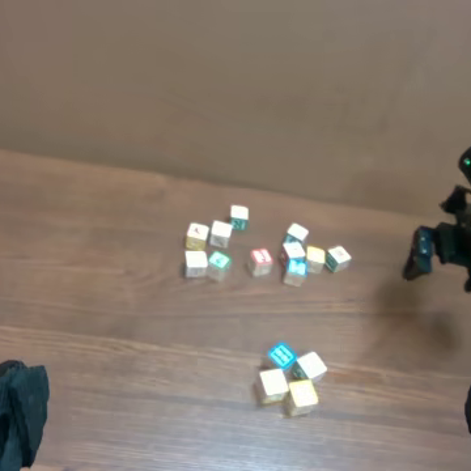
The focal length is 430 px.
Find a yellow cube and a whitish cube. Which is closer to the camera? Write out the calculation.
Yellow cube: at (301, 401), depth ≈ 53.1 cm
Whitish cube: at (336, 254), depth ≈ 73.1 cm
Compare the depths: 53.1 < 73.1
Closer: yellow cube
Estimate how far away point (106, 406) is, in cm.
50.9
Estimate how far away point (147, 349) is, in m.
0.571
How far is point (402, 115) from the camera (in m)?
0.753
